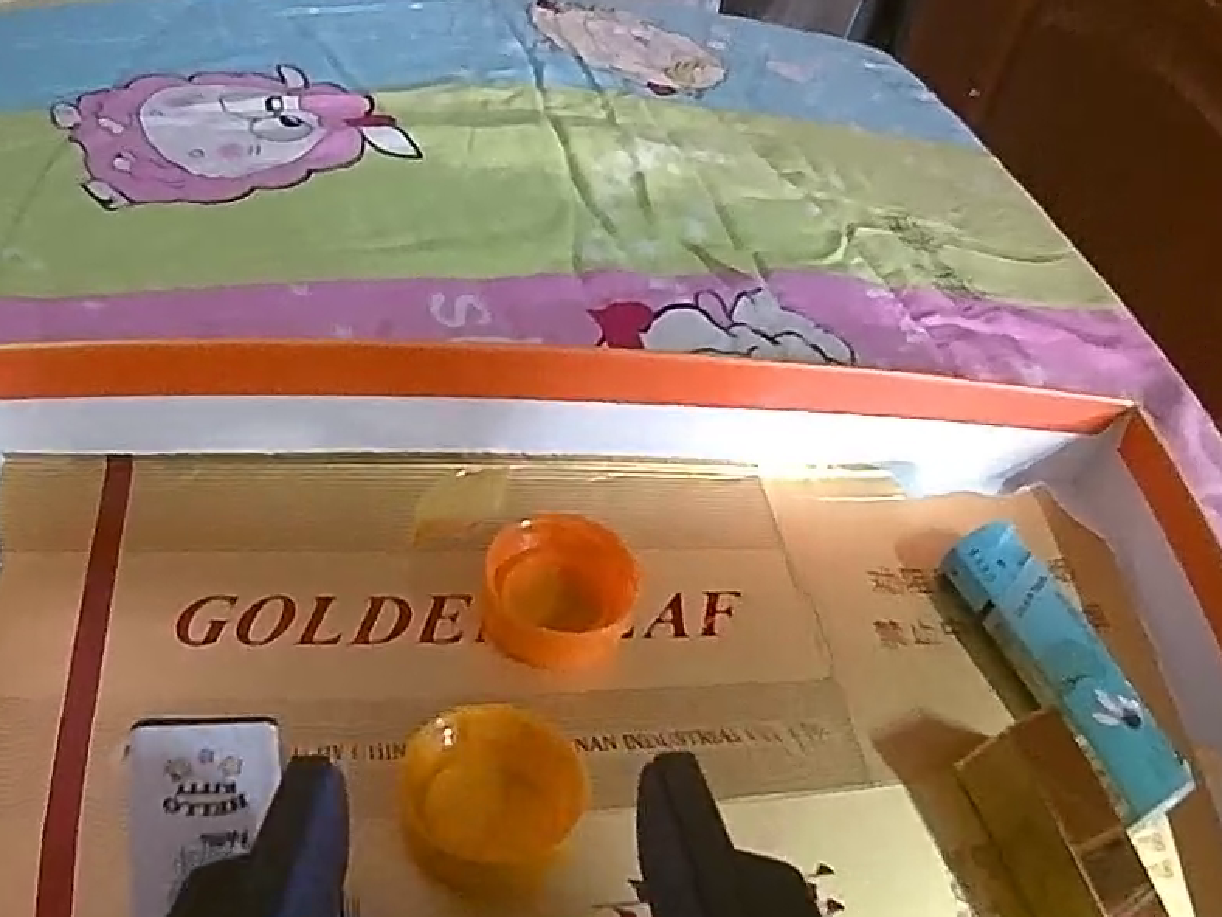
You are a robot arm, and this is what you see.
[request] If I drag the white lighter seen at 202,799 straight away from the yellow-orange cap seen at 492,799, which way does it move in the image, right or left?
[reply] left
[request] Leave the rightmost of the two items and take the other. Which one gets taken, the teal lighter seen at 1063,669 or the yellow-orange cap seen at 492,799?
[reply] the yellow-orange cap
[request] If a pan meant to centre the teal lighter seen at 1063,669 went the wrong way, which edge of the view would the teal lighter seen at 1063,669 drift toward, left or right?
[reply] right
